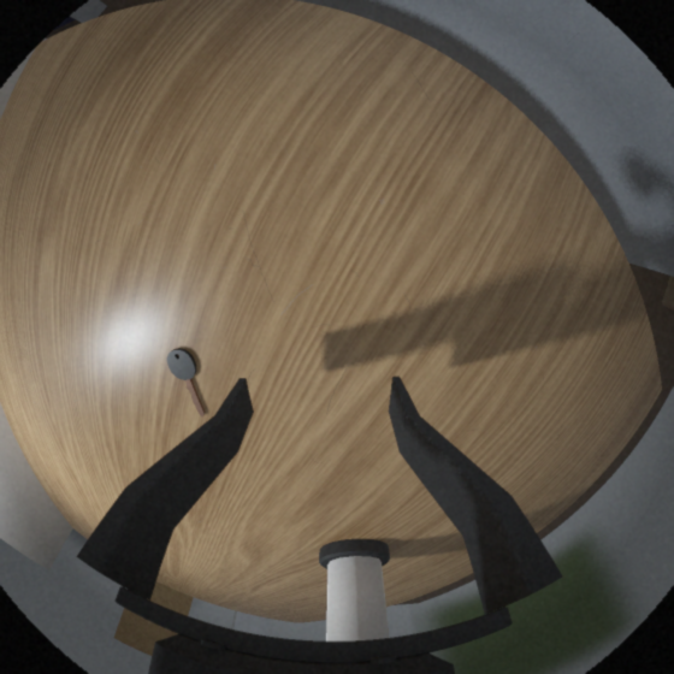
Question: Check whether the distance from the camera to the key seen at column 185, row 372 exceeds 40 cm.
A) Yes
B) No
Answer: B

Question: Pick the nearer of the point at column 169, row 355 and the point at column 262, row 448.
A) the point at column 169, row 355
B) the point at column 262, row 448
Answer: A

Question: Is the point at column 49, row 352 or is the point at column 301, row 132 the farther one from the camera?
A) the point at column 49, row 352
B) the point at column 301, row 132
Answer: A

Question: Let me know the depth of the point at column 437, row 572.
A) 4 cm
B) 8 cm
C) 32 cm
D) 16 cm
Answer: C

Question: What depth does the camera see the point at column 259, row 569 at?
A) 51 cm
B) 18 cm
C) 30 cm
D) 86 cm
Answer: C

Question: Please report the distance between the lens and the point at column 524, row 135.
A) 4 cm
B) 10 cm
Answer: B

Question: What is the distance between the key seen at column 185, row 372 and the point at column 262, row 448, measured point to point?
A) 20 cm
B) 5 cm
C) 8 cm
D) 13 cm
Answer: C

